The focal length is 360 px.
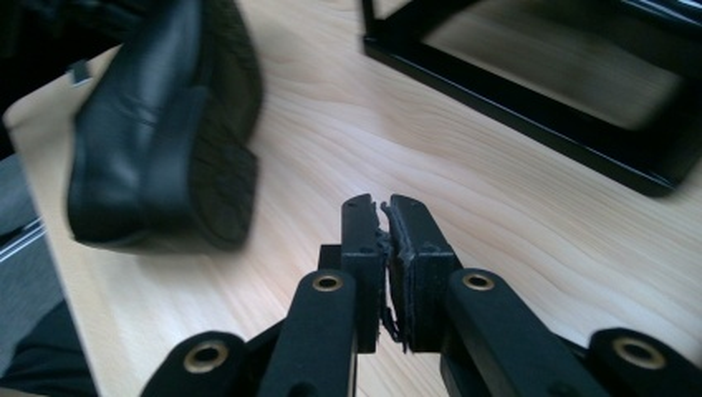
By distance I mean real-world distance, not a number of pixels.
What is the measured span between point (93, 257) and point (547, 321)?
30.4 centimetres

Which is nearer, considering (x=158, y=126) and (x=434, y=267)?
(x=434, y=267)

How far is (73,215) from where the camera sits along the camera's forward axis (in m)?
0.214

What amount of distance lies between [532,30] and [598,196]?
16.5 cm

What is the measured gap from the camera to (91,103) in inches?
9.12

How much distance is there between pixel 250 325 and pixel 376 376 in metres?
0.080

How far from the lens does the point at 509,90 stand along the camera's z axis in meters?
0.260

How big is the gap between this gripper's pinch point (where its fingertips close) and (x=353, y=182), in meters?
0.143

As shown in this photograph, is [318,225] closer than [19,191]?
Yes

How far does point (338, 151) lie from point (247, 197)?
0.245ft

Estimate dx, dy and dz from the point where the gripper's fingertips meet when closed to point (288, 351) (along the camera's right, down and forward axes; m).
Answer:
(-0.018, 0.017, -0.058)

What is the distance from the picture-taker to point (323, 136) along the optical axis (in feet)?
0.927

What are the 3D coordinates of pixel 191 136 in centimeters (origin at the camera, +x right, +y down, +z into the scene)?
(-9.3, -3.6, 21.0)

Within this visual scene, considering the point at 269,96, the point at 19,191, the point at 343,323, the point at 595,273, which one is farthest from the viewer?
the point at 19,191

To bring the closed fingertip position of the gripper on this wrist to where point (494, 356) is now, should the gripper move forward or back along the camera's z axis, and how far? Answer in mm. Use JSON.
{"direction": "back", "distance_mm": 59}

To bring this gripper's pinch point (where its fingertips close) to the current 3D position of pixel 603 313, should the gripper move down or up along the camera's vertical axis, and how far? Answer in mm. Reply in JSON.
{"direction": "down", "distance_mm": 52}

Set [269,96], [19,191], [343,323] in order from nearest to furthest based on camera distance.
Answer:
1. [343,323]
2. [269,96]
3. [19,191]

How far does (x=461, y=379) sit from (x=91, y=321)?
26.0cm

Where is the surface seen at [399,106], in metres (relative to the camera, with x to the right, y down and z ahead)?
(0.039, -0.072, 0.284)

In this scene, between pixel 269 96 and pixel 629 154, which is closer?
pixel 629 154

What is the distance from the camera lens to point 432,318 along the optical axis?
78 mm

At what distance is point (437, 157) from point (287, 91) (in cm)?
15.2

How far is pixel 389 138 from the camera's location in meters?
0.269

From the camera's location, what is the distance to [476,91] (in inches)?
10.43

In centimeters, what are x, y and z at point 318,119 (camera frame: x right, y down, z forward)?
(-2.6, -6.4, 29.5)

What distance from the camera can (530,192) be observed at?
8.87 inches

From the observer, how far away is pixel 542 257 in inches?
7.96
